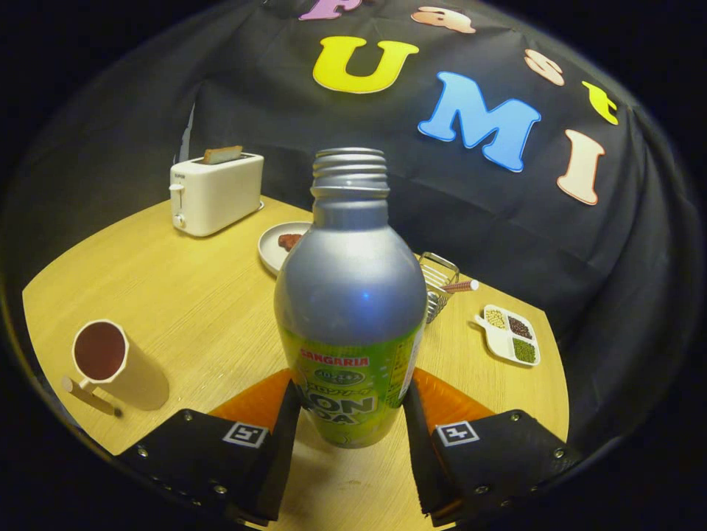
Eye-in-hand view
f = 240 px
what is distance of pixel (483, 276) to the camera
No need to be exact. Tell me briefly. Estimated at 26 inches.
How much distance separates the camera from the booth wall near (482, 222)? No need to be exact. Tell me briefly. 23 inches, roughly.
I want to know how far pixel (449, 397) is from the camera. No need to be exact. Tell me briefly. Maybe 4 inches.
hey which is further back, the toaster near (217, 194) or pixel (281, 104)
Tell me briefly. Pixel (281, 104) sits farther back.
